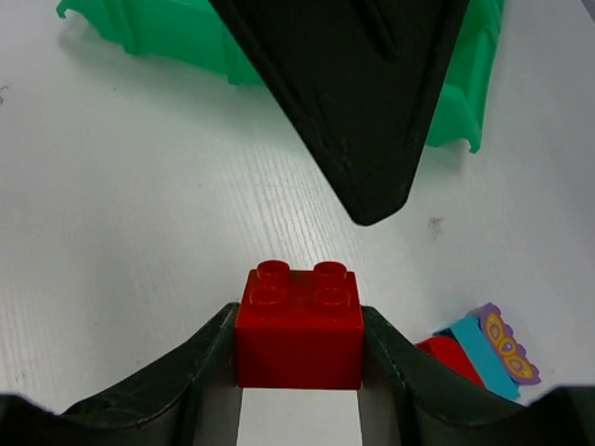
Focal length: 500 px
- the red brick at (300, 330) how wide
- About 0.031 meters across.
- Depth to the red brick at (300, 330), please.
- 0.119 meters or so.
